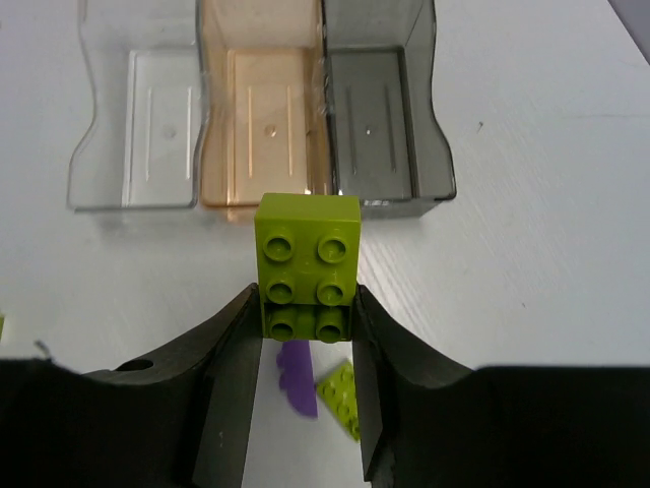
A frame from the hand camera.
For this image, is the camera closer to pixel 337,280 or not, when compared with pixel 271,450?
yes
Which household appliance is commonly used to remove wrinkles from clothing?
A clothes iron
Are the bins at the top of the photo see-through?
Yes, the bins are see-through.
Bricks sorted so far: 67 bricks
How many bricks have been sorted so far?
So far, 67 bricks have been sorted.
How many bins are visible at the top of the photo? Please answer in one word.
Three
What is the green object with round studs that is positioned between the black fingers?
It is a toy building brick.
